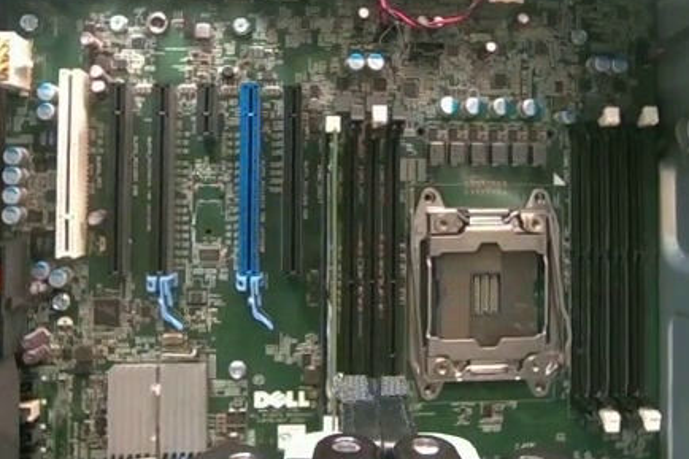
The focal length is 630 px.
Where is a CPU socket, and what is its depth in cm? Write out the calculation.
Location: (486, 305)
Endpoints: (484, 208), (489, 380)
Apparent size = sqrt((489 - 484)^2 + (380 - 208)^2) = 172 px
Real size: about 8.3 cm
Depth = focal length * real size / apparent size = 630 * 8.3 / 172 = 30.4 cm
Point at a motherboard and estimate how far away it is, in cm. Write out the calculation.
Location: (284, 207)
Endpoints: (34, 256), (636, 224)
Apparent size = sqrt((636 - 34)^2 + (256 - 224)^2) = 603 px
Real size: about 29.4 cm
Depth = focal length * real size / apparent size = 630 * 29.4 / 603 = 30.7 cm
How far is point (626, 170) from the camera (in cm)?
31.7
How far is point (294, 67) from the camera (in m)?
0.306
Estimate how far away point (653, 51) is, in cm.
31.3
